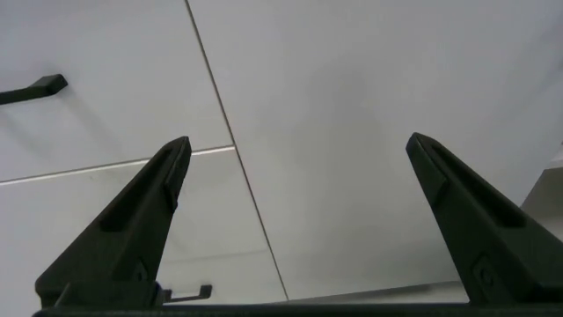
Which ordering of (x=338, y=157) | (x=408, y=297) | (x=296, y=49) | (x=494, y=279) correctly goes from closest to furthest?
(x=494, y=279), (x=296, y=49), (x=338, y=157), (x=408, y=297)

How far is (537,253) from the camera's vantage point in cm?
7.2

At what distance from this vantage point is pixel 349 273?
0.518m

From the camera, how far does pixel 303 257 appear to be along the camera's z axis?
47.5 centimetres

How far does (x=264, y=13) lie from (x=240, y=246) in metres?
0.339

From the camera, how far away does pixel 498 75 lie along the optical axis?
273 millimetres

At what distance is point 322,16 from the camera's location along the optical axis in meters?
0.232

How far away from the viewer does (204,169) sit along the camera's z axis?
340mm

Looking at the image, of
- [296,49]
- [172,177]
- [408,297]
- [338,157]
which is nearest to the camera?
[172,177]

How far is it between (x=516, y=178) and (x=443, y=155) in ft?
1.169

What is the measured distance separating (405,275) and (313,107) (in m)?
0.411

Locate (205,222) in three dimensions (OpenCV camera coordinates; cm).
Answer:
(-10.7, 8.4, 40.8)

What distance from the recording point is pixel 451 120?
30.5cm

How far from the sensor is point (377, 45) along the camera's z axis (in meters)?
0.250

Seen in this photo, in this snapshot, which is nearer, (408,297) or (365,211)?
(365,211)

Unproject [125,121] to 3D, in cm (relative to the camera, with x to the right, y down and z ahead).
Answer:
(-16.2, -4.3, 29.7)

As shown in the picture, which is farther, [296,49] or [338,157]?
[338,157]

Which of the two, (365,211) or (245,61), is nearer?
(245,61)

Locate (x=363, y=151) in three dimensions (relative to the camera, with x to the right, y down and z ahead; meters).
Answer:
(0.094, -0.014, 0.328)

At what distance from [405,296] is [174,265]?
0.522 metres

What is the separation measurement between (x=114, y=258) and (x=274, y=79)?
224 mm

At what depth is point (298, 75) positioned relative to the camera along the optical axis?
10.46 inches

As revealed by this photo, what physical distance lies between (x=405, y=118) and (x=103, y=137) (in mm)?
325
